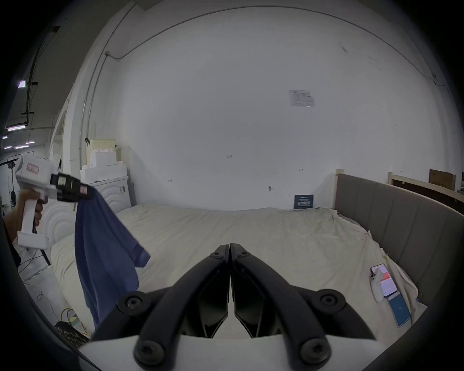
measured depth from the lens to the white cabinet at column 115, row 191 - 114.7 cm
